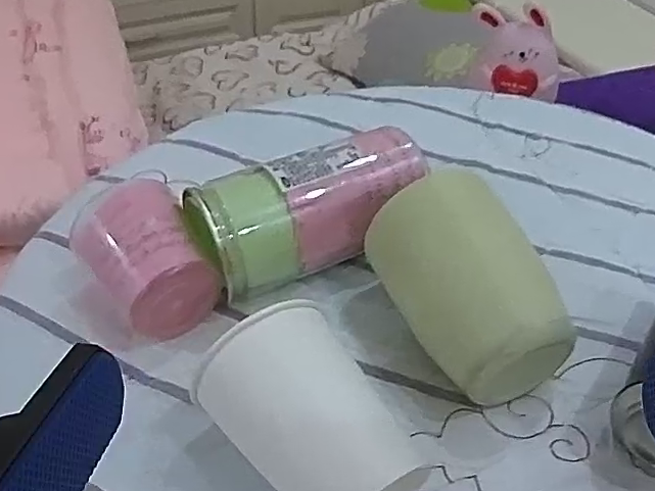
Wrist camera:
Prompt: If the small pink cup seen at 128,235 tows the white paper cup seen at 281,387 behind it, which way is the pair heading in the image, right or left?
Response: Left.

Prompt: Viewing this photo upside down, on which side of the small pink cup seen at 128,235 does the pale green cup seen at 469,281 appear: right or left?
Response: Left.

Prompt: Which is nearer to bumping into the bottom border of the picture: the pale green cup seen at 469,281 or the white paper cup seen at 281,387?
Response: The white paper cup.

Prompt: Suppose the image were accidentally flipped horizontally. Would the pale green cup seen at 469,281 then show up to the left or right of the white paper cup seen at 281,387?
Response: Left.

